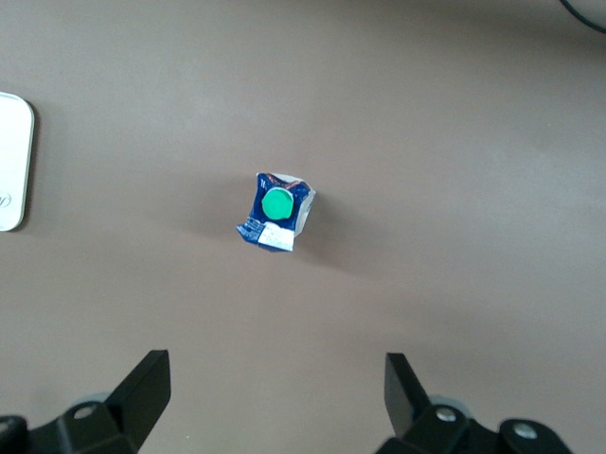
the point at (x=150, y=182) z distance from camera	0.589 m
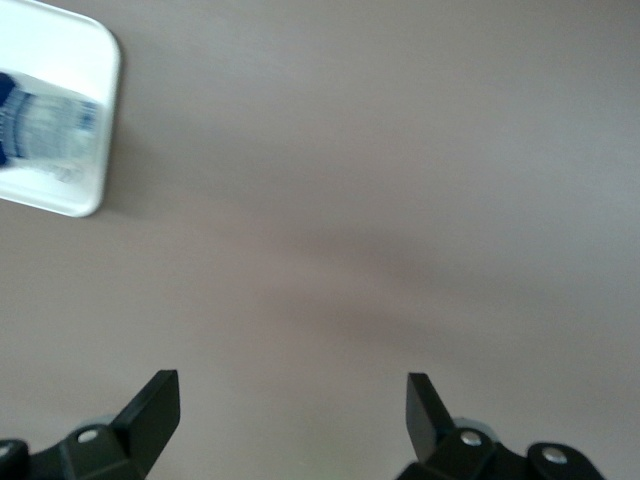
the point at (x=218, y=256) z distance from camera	0.487 m
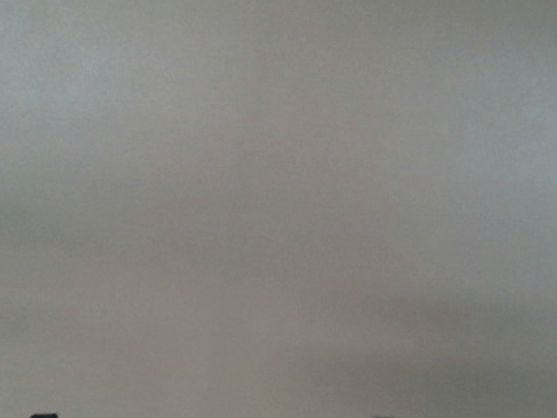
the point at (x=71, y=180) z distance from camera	0.555 m
